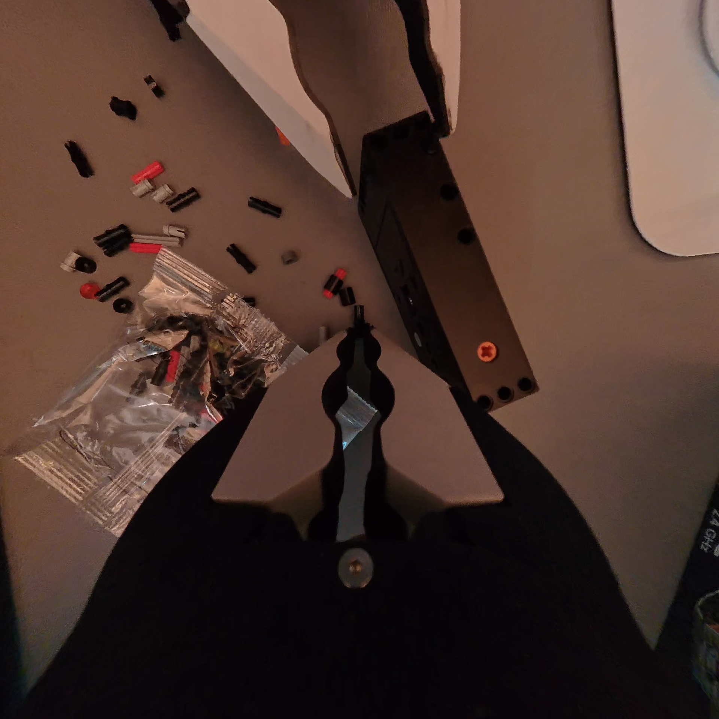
Input: Taking depth into account, what's the distance between the small black connector pin at <358, 314> and the surface at <535, 234>?
Output: 10.4 cm.
Input: Taking depth into account, what's the distance between the surface at <307, 457> and the surface at <161, 372>?
Output: 11.2 cm.
Input: Taking depth into account, what's the distance between the surface at <638, 427> and the surface at <14, 692>?
Output: 35.8 cm.
